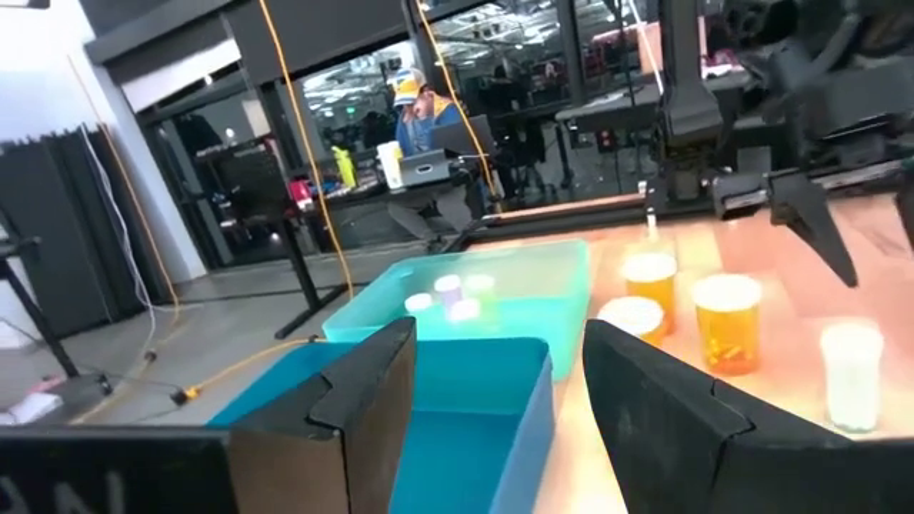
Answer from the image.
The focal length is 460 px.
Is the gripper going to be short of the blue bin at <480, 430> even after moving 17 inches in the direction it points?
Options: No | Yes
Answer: No
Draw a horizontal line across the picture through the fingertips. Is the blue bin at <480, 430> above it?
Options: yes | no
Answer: no
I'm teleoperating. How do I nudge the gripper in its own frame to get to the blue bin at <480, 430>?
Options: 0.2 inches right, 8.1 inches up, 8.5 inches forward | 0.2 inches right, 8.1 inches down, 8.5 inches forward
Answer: 0.2 inches right, 8.1 inches down, 8.5 inches forward
